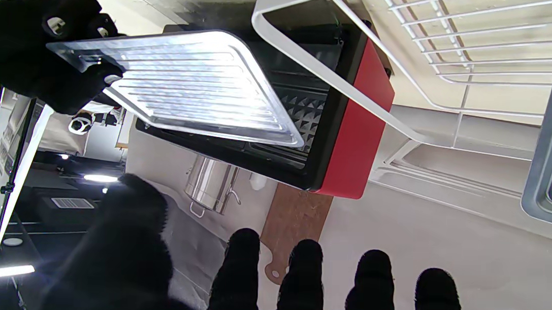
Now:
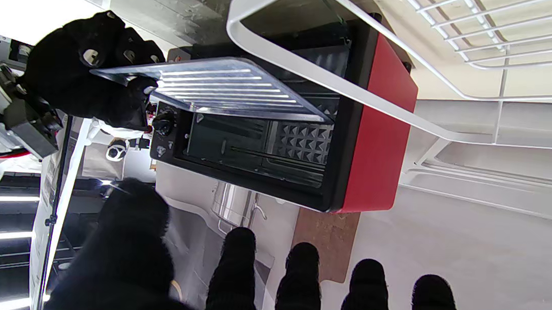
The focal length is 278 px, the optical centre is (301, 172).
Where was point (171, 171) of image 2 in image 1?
[146, 149]
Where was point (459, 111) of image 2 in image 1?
[427, 118]
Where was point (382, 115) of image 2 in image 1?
[364, 111]
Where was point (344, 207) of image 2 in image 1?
[321, 190]
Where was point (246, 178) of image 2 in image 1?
[232, 156]
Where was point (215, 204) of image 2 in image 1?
[189, 186]
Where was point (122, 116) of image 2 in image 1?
moved
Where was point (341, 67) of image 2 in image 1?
[331, 64]
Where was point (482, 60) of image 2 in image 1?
[450, 74]
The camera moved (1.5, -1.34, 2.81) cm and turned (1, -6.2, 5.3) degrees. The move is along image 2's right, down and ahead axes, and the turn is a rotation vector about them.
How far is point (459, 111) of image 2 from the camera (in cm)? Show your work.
Same point in image 1: (427, 118)
Lens distortion: small
Corrected for the turn = (427, 118) rotated by (-1, 6.2, -5.3) degrees = (459, 107)
Shift in y = 107 - 111 = -4 px, too small to triangulate
Depth by eye ≈ 46.8 cm
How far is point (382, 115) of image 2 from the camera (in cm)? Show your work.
Same point in image 1: (364, 111)
Lens distortion: small
Corrected for the turn = (364, 111) rotated by (-1, 6.2, -5.3) degrees = (390, 107)
Shift in x = 390 - 382 = 8 px, too small to triangulate
Depth by eye ≈ 27.6 cm
